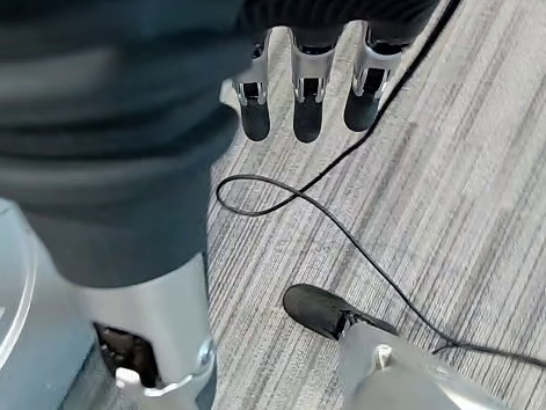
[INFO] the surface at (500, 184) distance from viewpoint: 63.6 cm
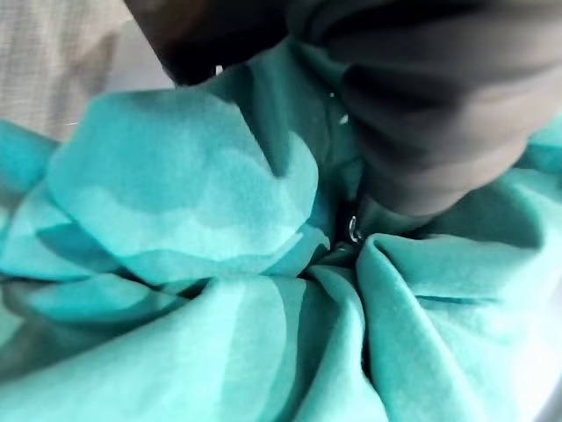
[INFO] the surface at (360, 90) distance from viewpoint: 6.6 cm
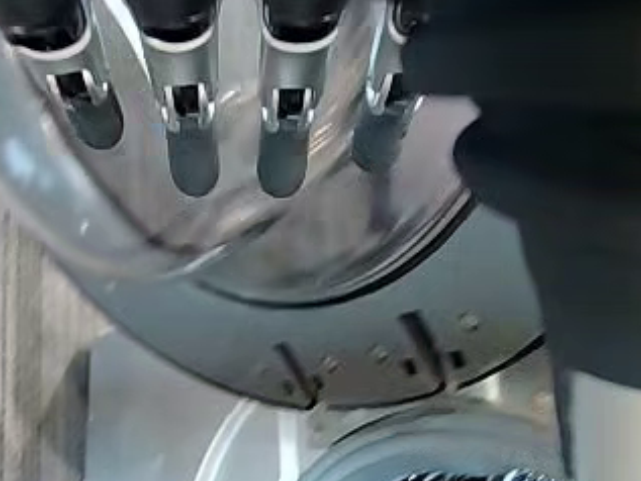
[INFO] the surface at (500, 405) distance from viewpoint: 34.2 cm
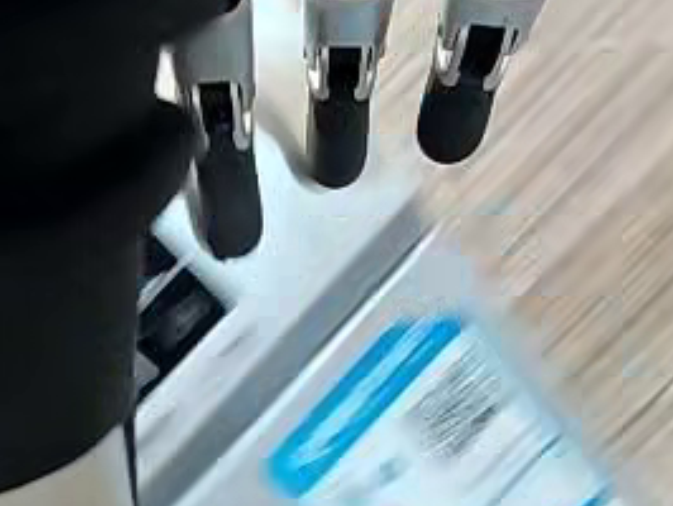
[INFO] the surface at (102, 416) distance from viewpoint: 7.8 cm
